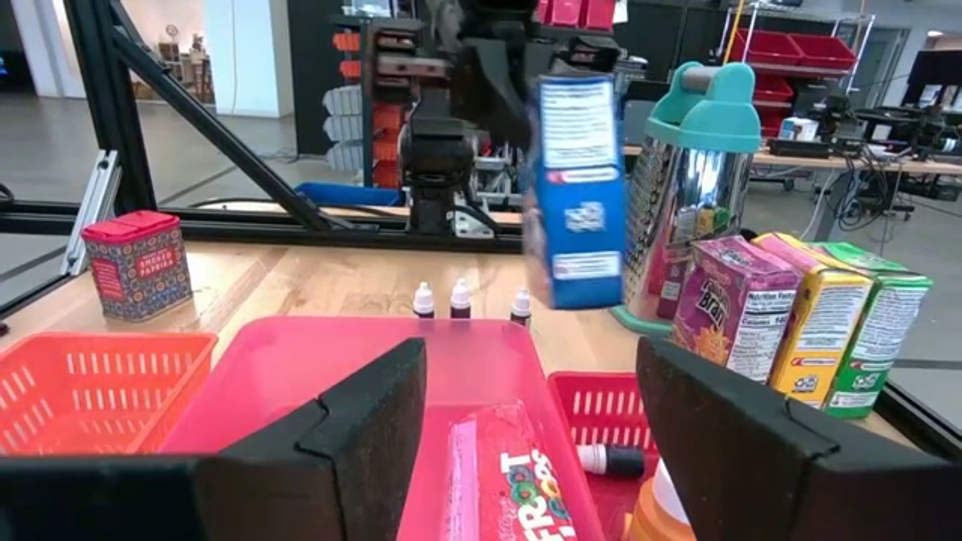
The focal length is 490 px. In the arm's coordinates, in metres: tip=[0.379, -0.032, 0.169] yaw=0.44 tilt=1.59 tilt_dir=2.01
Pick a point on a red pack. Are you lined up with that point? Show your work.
Red pack: pixel (505, 504)
Where the gripper would land if it went straight down: (515, 503)
Gap right in the picture ≈ -0.002 m
Gap up in the picture ≈ 0.000 m
Picture right, in the arm's axes = (cos(yaw), sin(yaw)) = (cos(0.44), sin(0.44)) = (0.905, 0.426)
Picture up, in the arm's axes = (-sin(yaw), cos(yaw)) = (-0.426, 0.905)
Move = gap right × picture right + gap up × picture up = -0.002 × (0.905, 0.426) + 0.000 × (-0.426, 0.905) = (-0.002, -0.001) m
New position = tip + move = (0.379, -0.032) + (-0.002, -0.001) = (0.377, -0.033) m
Length of the move = √((-0.002)² + (-0.001)²) = 0.002 m
Lined up (within 0.02 m)? 0.002 < 0.02, so yes
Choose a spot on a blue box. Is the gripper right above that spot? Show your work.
Blue box: pixel (576, 245)
Where the gripper would land if it went straight down: (515, 503)
Gap right in the picture ≈ 0.037 m
Gap up in the picture ≈ 0.144 m
Picture right, in the arm's axes = (cos(yaw), sin(yaw)) = (cos(0.44), sin(0.44)) = (0.905, 0.426)
Picture up, in the arm's axes = (-sin(yaw), cos(yaw)) = (-0.426, 0.905)
Move = gap right × picture right + gap up × picture up = 0.037 × (0.905, 0.426) + 0.144 × (-0.426, 0.905) = (-0.028, 0.146) m
New position = tip + move = (0.379, -0.032) + (-0.028, 0.146) = (0.351, 0.114) m
Length of the move = √((-0.028)² + 0.146²) = 0.149 m
Lined up (within 0.02 m)? 0.149 ≥ 0.02, so no
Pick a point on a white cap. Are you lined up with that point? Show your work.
White cap: pixel (459, 293)
Where the gripper would land if it went straight down: (515, 503)
Gap right in the picture ≈ -0.028 m
Gap up in the picture ≈ 0.307 m
Picture right, in the arm's axes = (cos(yaw), sin(yaw)) = (cos(0.44), sin(0.44)) = (0.905, 0.426)
Picture up, in the arm's axes = (-sin(yaw), cos(yaw)) = (-0.426, 0.905)
Move = gap right × picture right + gap up × picture up = -0.028 × (0.905, 0.426) + 0.307 × (-0.426, 0.905) = (-0.156, 0.266) m
New position = tip + move = (0.379, -0.032) + (-0.156, 0.266) = (0.223, 0.234) m
Length of the move = √((-0.156)² + 0.266²) = 0.308 m
Lined up (within 0.02 m)? 0.308 ≥ 0.02, so no
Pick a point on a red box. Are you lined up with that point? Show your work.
Red box: pixel (136, 242)
Where the gripper would land if it went straight down: (515, 503)
Gap right in the picture ≈ -0.303 m
Gap up in the picture ≈ 0.292 m
Picture right, in the arm's axes = (cos(yaw), sin(yaw)) = (cos(0.44), sin(0.44)) = (0.905, 0.426)
Picture up, in the arm's axes = (-sin(yaw), cos(yaw)) = (-0.426, 0.905)
Move = gap right × picture right + gap up × picture up = -0.303 × (0.905, 0.426) + 0.292 × (-0.426, 0.905) = (-0.399, 0.135) m
New position = tip + move = (0.379, -0.032) + (-0.399, 0.135) = (-0.020, 0.103) m
Length of the move = √((-0.399)² + 0.135²) = 0.421 m
Lined up (within 0.02 m)? 0.421 ≥ 0.02, so no
